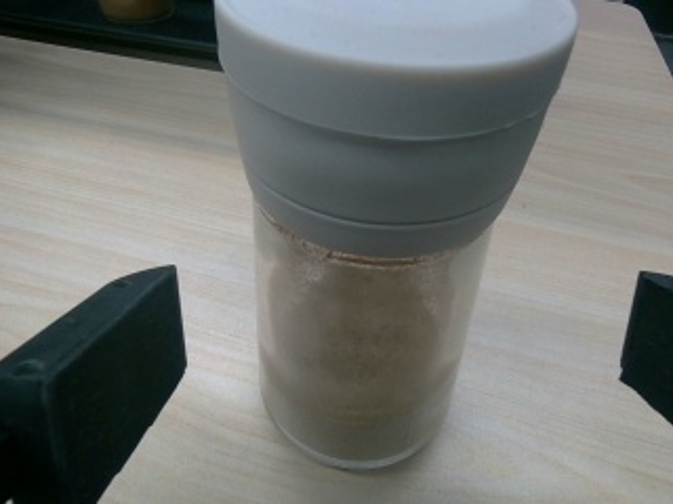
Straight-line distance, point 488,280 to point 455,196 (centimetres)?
18 cm.

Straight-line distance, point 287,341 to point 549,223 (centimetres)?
23 cm.

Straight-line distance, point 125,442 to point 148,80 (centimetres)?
42 cm.

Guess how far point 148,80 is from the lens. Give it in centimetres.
42 cm.

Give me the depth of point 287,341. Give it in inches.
6 in.

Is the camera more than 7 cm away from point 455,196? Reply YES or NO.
YES.

